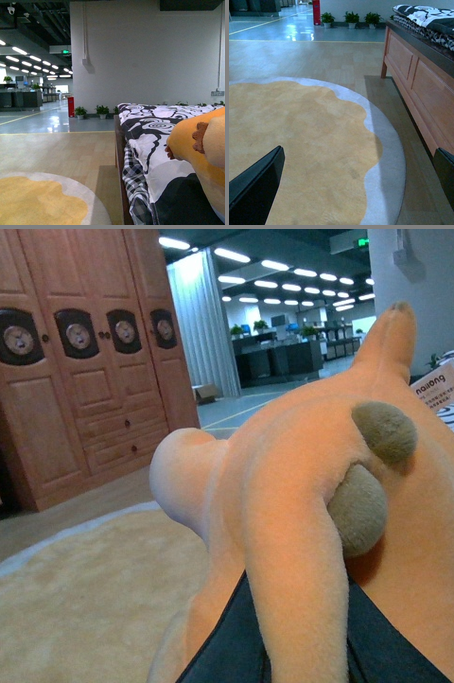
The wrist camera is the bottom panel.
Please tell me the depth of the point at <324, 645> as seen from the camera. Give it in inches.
Depth: 2.4 in.

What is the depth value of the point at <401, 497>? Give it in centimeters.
9.6 cm, roughly.

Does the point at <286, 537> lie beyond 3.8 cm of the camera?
Yes

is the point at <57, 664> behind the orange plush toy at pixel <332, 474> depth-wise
Yes

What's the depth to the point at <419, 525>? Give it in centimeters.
The point at <419, 525> sits about 9.6 cm away.

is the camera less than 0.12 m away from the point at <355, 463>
Yes

